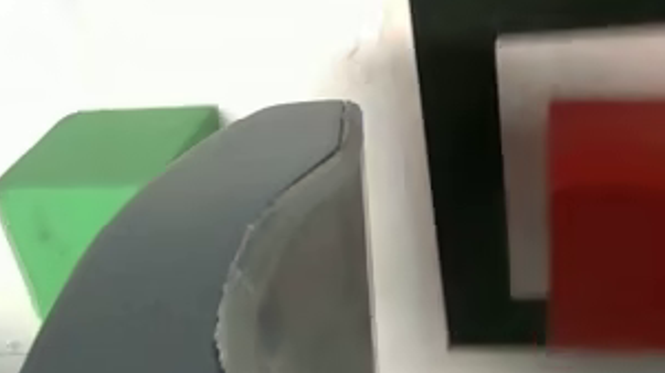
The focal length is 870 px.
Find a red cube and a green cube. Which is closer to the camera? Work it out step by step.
Red cube: at (661, 188), depth ≈ 15.8 cm
Green cube: at (98, 157), depth ≈ 19.2 cm
Comparison: 15.8 < 19.2
Answer: red cube
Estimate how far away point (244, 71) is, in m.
0.20
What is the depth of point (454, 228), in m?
0.22
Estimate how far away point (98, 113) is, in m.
0.21
